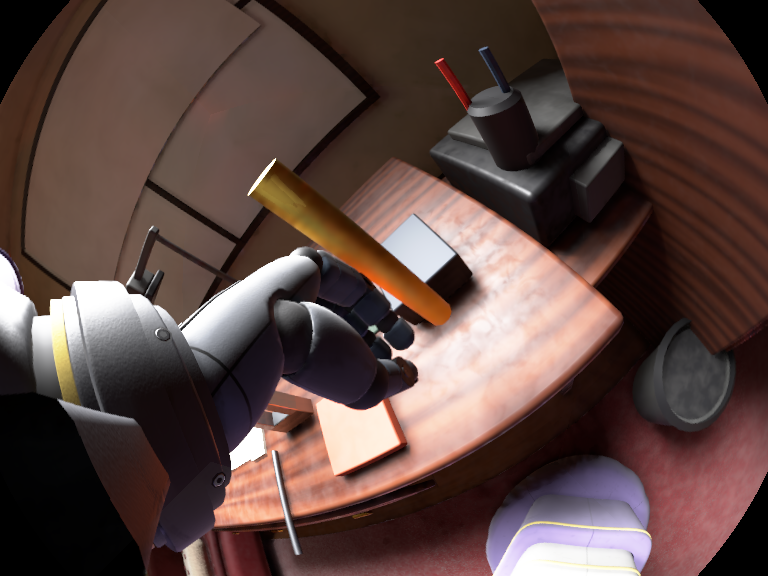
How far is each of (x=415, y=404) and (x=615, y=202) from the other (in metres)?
0.55

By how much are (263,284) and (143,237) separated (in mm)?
1763

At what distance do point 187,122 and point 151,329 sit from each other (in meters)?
1.50

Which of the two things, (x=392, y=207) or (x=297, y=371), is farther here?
(x=392, y=207)

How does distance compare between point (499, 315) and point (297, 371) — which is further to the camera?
point (499, 315)

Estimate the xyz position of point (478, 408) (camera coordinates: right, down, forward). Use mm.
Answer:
(114, 145, 271)

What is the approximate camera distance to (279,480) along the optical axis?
0.40 meters

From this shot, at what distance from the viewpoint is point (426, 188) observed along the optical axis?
0.53 m

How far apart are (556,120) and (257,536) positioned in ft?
8.24

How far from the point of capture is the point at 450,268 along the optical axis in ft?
1.10

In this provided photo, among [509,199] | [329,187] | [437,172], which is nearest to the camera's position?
[509,199]

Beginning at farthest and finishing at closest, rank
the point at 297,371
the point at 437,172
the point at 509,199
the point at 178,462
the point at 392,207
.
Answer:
1. the point at 437,172
2. the point at 392,207
3. the point at 509,199
4. the point at 297,371
5. the point at 178,462

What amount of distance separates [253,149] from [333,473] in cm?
139.5

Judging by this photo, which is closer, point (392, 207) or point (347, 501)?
point (347, 501)

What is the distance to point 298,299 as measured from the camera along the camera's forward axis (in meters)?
0.08

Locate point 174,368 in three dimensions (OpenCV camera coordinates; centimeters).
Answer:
(-3.7, 1.4, 3.3)

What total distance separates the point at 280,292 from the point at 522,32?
238.6cm

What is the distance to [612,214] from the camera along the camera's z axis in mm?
355

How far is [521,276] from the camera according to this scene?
0.31 metres

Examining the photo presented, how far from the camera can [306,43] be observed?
81.0cm

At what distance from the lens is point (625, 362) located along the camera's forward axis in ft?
2.02

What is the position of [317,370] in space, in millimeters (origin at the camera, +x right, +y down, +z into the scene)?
(-20, 24, 72)

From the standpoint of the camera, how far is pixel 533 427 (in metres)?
0.75
